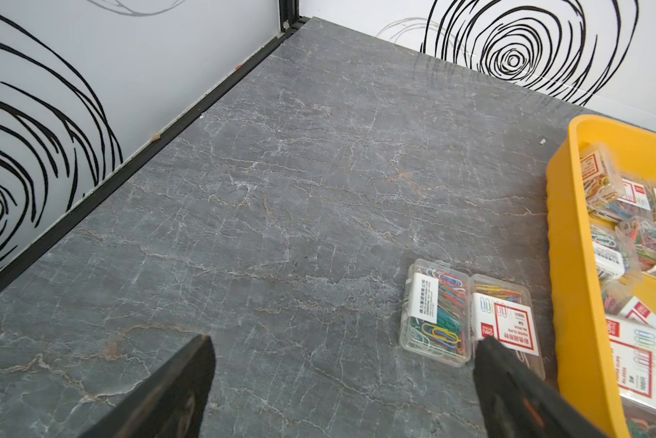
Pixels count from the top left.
**Which way is the shallow yellow plastic tray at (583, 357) from the fingertips, left or right, and how far?**
16.5 cm to the right

**Does the TCP fall short of the shallow yellow plastic tray after 5 cm along its heading? (yes/no)**
Yes

